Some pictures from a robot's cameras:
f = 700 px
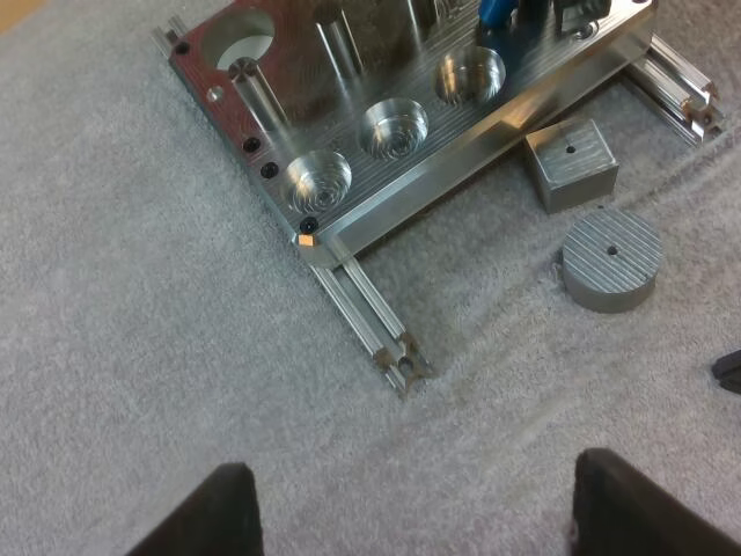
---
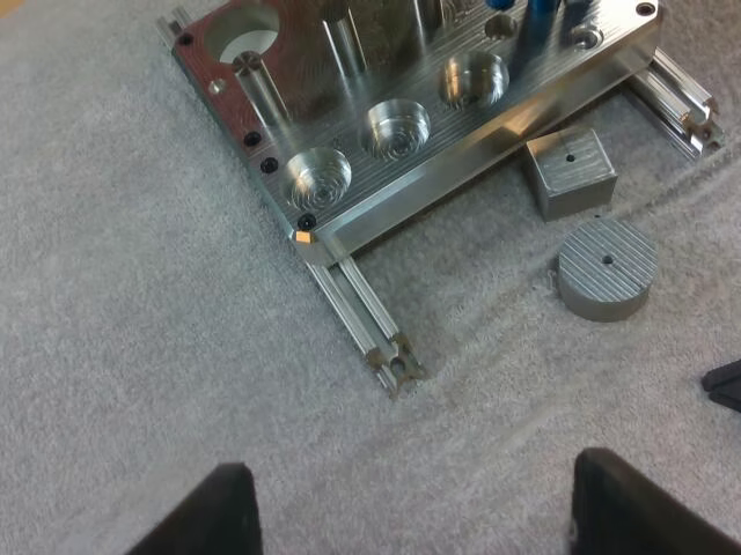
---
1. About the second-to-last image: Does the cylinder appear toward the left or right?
left
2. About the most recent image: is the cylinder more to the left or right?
left
